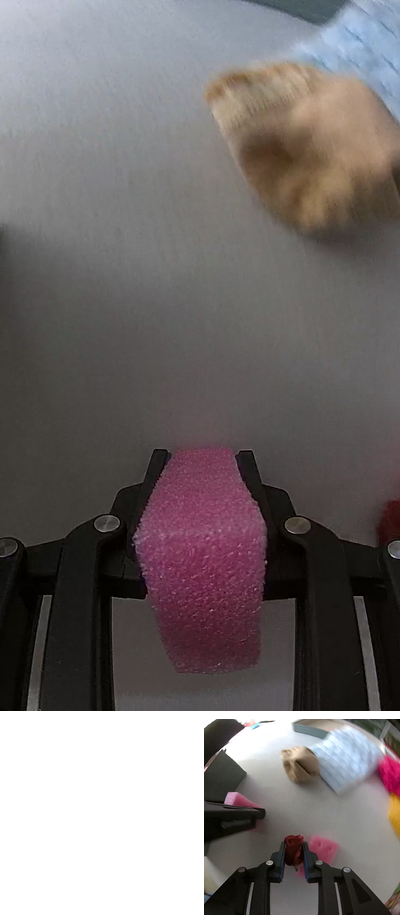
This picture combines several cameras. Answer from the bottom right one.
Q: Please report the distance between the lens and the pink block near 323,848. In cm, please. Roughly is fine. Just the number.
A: 13
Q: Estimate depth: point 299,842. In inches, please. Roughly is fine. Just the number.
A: 4
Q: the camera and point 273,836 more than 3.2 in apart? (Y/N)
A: Y
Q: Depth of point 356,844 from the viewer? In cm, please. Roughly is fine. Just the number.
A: 13
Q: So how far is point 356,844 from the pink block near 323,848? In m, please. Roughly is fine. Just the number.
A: 0.06
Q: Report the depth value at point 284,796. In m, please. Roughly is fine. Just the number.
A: 0.15
